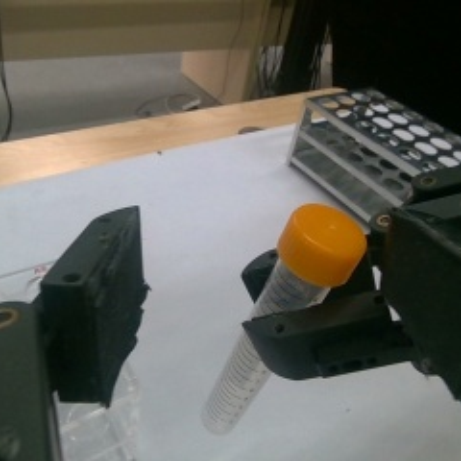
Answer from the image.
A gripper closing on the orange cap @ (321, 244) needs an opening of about 2.0 cm.
